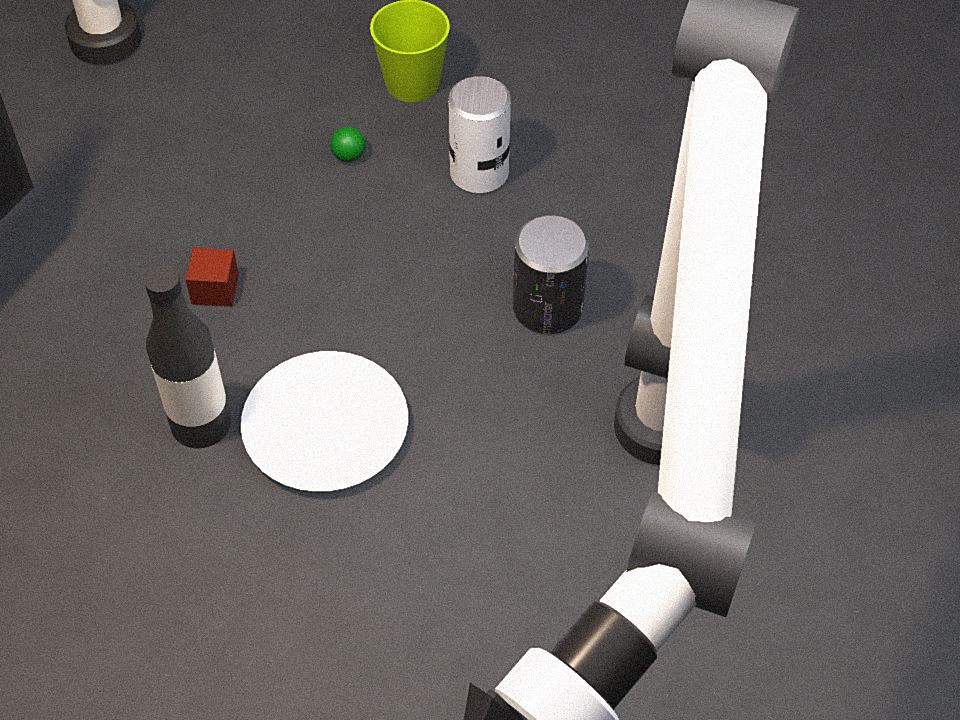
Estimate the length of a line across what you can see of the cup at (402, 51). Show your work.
Real span: about 7.6 cm
Edges: (376, 51), (444, 51)
Apparent span = 444 - 376 = 68 px
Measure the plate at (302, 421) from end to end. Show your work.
Real span: about 16.3 cm
Edges: (241, 421), (407, 421)
Apparent span = 407 - 241 = 166 px
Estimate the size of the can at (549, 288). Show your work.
Real span: about 12.4 cm
Edges: (548, 333), (552, 216)
Apparent span = sqrt((552 - 548)^2 + (333 - 216)^2) = 117 px
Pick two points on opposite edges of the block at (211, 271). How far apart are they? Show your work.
Real span: about 5.9 cm
Edges: (210, 305), (213, 249)
Apparent span = sqrt((213 - 210)^2 + (305 - 249)^2) = 56 px
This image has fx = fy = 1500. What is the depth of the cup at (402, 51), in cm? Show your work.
Distance = focal length * real span / apparent span = 1500 * 7.6 / 68 = 167.6 cm
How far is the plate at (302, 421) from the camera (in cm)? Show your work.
Distance = focal length * real span / apparent span = 1500 * 16.3 / 166 = 147.3 cm
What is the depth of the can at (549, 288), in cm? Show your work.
Distance = focal length * real span / apparent span = 1500 * 12.4 / 117 = 159.0 cm
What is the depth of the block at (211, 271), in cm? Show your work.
Distance = focal length * real span / apparent span = 1500 * 5.9 / 56 = 158.0 cm
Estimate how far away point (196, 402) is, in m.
1.41
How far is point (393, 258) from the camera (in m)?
1.62
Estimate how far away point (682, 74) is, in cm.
109.9
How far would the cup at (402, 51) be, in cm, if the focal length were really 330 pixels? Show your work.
Distance = focal length * real span / apparent span = 330 * 7.6 / 68 = 36.9 cm
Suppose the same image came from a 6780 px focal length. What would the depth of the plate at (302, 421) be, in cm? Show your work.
Distance = focal length * real span / apparent span = 6780 * 16.3 / 166 = 665.7 cm
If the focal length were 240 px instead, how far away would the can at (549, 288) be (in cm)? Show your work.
Distance = focal length * real span / apparent span = 240 * 12.4 / 117 = 25.4 cm
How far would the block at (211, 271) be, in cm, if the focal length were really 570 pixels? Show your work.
Distance = focal length * real span / apparent span = 570 * 5.9 / 56 = 60.1 cm
